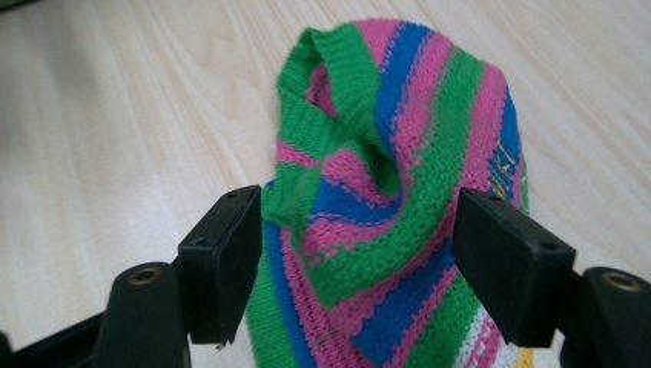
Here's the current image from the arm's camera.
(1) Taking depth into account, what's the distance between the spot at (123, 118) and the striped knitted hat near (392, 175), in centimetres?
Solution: The distance is about 16cm.
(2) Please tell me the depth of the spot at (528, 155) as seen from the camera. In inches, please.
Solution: Roughly 7in from the viewpoint.
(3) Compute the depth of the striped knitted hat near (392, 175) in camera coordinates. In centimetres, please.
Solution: 14cm.
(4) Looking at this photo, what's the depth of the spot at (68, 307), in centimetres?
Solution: About 16cm.
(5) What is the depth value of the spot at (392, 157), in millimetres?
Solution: Close to 131mm.
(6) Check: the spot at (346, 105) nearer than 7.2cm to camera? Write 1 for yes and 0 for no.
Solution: 0
